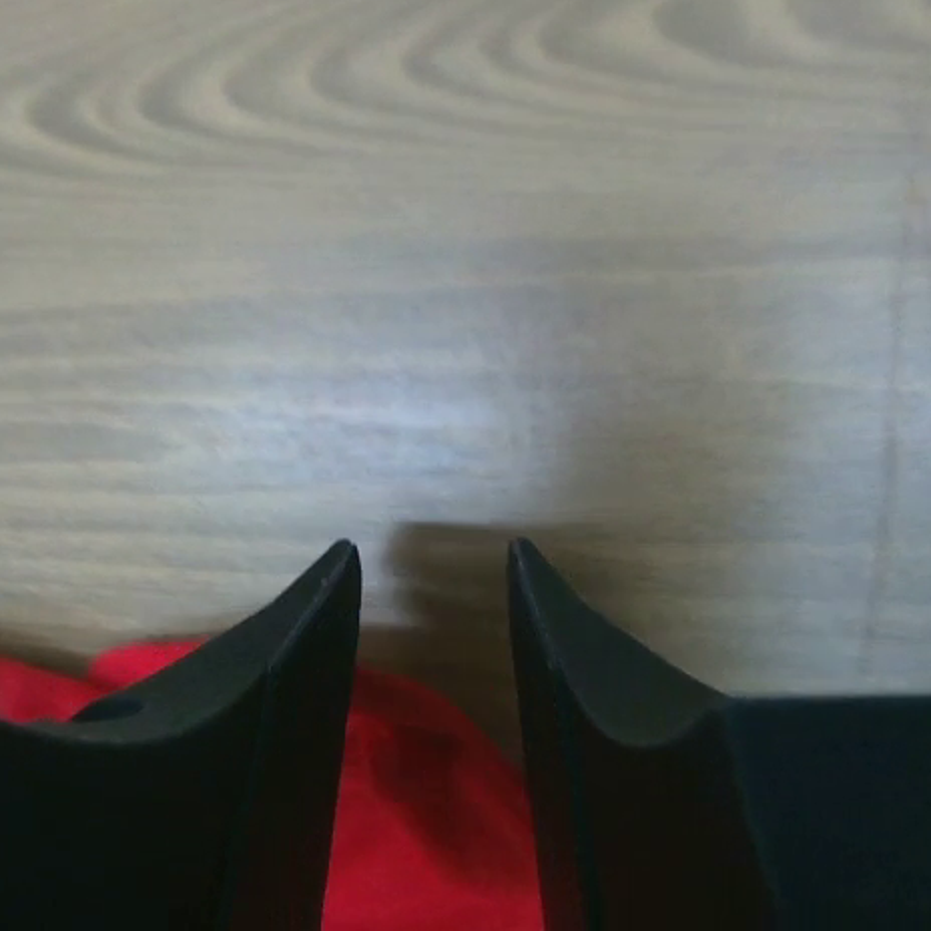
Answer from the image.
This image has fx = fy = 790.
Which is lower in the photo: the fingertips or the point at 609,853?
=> The point at 609,853
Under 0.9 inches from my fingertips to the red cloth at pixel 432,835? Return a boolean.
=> False
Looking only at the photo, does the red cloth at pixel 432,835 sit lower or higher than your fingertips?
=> Lower
